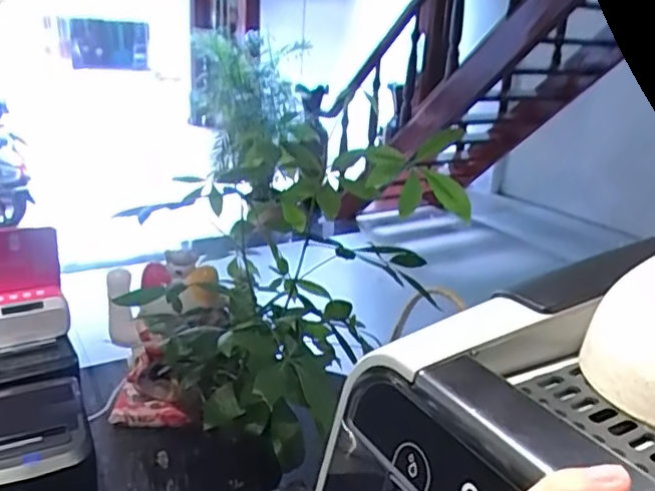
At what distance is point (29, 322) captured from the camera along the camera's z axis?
96.4 centimetres

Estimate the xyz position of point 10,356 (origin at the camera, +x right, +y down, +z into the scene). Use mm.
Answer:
(-488, 171, 949)

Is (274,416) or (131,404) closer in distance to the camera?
(274,416)

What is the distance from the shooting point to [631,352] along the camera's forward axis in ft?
0.78

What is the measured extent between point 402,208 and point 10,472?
0.58 meters

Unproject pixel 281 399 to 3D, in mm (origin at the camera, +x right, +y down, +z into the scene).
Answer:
(-52, 173, 693)

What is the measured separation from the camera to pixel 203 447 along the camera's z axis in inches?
35.71

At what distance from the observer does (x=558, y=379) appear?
10.11 inches

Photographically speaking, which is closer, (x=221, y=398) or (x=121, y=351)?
(x=221, y=398)

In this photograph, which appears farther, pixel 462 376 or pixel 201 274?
pixel 201 274

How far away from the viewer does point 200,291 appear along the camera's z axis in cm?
88.9

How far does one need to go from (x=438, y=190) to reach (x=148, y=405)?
57.3 centimetres

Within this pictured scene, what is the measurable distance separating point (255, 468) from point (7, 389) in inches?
15.50

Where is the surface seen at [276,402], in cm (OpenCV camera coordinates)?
(-5.7, 17.6, 69.2)

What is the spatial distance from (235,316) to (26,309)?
36.8 centimetres

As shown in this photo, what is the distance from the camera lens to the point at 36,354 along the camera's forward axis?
0.95m

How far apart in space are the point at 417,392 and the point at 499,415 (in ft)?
0.11

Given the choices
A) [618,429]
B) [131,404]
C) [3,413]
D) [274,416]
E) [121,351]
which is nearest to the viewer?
[618,429]

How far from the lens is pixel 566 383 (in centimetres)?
25.4

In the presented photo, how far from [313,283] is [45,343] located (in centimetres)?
48.7

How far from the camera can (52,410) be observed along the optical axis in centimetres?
90.9

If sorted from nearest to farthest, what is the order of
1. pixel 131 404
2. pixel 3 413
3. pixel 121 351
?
pixel 3 413 → pixel 131 404 → pixel 121 351

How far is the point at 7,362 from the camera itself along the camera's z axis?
0.94 meters
